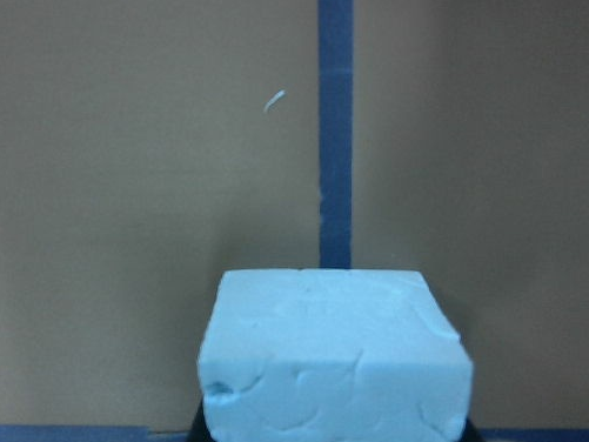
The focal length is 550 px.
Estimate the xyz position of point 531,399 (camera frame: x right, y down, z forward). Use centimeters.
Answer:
(7.8, 5.9, 18.2)

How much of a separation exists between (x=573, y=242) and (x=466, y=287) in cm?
3.4

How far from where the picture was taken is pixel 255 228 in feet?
0.555

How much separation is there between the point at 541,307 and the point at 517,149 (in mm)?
51

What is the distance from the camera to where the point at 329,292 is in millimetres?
148

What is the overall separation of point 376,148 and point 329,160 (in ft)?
0.047

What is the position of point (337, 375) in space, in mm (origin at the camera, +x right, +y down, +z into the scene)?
(9, 33, 118)

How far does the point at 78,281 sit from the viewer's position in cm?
17.5

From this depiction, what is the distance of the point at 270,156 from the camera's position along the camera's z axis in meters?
0.163

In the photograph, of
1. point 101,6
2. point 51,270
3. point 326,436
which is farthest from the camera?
point 51,270

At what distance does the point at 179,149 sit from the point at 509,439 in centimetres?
14.5

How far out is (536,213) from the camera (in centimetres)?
16.6

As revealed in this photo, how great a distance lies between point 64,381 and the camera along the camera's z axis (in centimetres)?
18.5

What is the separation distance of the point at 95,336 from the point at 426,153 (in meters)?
0.122

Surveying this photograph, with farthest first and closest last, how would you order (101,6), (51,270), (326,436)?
(51,270)
(101,6)
(326,436)

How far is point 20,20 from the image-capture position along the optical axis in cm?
15.5

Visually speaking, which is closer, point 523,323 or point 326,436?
point 326,436

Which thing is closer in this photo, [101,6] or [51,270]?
[101,6]

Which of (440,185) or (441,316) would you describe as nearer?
(441,316)

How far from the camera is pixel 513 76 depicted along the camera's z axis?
156 millimetres

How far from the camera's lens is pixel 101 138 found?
163mm

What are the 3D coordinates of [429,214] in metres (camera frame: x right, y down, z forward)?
(0.041, -0.002, 0.167)

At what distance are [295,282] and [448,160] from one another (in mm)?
58
